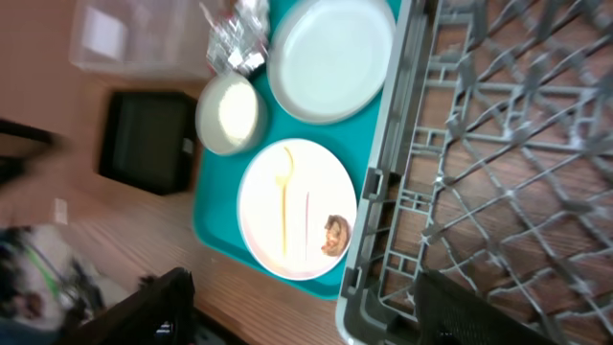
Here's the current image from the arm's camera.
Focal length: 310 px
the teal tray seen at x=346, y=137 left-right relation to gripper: right
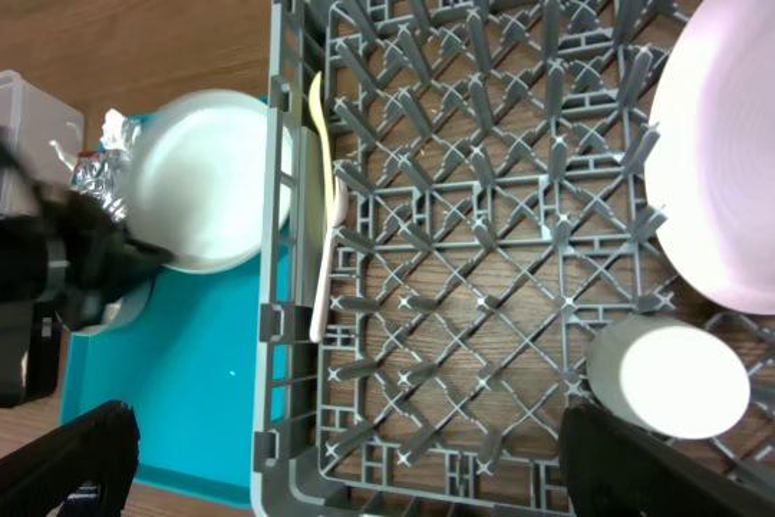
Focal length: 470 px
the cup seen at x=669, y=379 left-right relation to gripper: right
